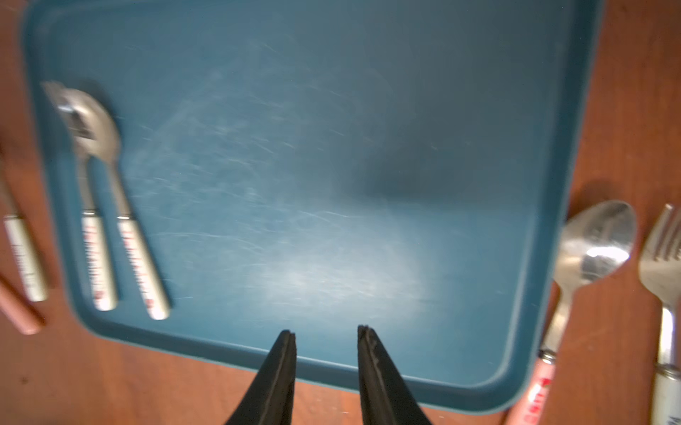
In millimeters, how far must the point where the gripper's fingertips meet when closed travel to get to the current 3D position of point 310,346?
107

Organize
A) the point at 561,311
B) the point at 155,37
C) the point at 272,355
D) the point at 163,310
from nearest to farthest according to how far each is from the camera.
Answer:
1. the point at 272,355
2. the point at 561,311
3. the point at 155,37
4. the point at 163,310

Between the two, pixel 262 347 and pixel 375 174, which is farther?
pixel 262 347

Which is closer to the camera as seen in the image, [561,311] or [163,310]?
[561,311]

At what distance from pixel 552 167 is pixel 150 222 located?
28.1 centimetres

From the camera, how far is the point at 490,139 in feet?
0.465

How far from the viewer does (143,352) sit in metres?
0.231

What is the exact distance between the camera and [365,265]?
0.169 meters

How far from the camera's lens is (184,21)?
0.163 metres

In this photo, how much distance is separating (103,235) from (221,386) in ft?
0.534

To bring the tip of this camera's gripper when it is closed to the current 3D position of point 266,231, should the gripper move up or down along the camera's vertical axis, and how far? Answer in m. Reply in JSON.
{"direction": "up", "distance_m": 0.035}

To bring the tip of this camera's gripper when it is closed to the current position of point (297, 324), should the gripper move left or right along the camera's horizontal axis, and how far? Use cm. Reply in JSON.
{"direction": "left", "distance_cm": 2.6}

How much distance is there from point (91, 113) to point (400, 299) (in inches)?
10.49

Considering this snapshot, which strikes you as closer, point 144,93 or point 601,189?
point 601,189

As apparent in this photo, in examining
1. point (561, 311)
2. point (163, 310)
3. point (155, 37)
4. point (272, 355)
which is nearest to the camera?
point (272, 355)

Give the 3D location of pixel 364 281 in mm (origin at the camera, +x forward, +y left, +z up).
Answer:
(171, -25, -49)

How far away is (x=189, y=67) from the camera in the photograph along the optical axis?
6.60 inches

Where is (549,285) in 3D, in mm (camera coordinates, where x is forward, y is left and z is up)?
(139, -129, -42)

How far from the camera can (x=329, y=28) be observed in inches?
5.84

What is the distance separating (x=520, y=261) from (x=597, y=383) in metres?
0.093

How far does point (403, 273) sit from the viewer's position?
0.541 feet

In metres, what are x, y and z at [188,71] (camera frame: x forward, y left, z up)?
(0.168, 0.099, 0.091)

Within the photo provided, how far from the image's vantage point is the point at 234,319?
0.196 metres

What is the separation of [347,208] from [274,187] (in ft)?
0.178

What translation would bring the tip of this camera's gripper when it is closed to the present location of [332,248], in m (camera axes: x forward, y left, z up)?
(0.076, -0.001, 0.024)

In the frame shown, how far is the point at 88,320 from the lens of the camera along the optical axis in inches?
8.82

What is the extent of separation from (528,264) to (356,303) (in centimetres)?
11.2
